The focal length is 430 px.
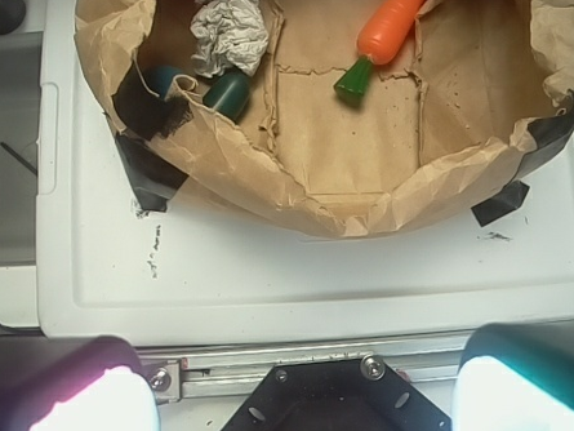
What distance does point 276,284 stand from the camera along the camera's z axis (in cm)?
29.0

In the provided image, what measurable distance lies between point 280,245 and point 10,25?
27.7 centimetres

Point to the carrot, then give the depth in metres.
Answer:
(399, 9), 0.284 metres

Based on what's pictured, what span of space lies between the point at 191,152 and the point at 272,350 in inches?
6.28

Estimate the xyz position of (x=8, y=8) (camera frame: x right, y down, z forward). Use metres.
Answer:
(-0.215, -0.160, 0.309)

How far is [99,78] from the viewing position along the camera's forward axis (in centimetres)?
19.2

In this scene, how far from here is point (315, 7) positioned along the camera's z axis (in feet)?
1.01

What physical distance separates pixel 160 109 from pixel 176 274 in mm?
147

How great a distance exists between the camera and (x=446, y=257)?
0.944 feet

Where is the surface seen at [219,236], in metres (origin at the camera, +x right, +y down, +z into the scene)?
(-0.046, 0.015, 0.295)

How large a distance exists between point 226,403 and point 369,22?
0.910ft

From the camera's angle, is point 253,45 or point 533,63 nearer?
point 533,63

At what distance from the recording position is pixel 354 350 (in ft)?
0.93

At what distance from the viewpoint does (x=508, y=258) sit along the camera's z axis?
0.939 feet

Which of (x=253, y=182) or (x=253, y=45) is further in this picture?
(x=253, y=45)

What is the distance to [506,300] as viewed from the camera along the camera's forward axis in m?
0.28

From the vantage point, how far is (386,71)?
11.91 inches

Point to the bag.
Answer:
(320, 189)
